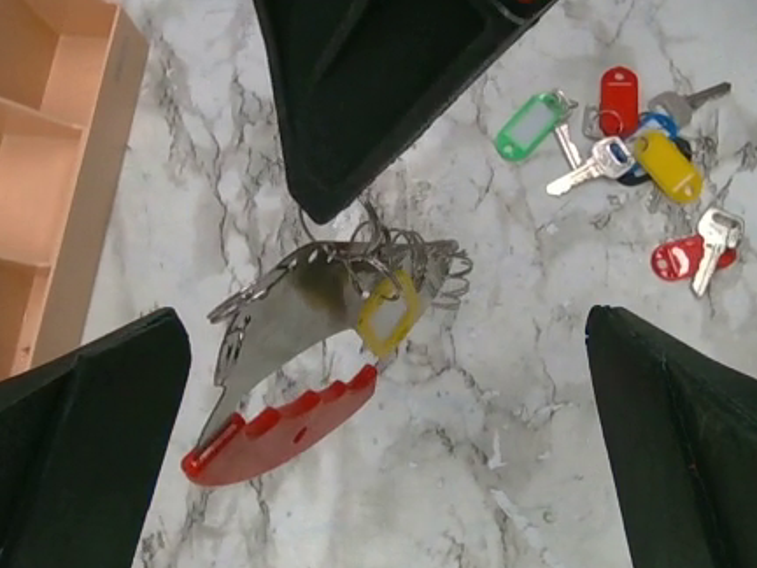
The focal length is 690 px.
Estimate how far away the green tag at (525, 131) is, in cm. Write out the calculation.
Real span ~ 5.0 cm
Endpoints: (502, 157), (556, 97)
Apparent span = sqrt((556 - 502)**2 + (157 - 97)**2) = 81 px
Distance = focal length * real span / apparent span = 690 * 5.0 / 81 = 42.6 cm
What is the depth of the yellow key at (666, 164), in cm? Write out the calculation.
Real span ~ 4.9 cm
Endpoints: (642, 135), (696, 199)
Apparent span = sqrt((696 - 642)**2 + (199 - 135)**2) = 84 px
Distance = focal length * real span / apparent span = 690 * 4.9 / 84 = 40.3 cm
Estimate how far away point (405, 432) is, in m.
0.369
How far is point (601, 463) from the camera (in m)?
0.361
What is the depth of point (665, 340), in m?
0.120
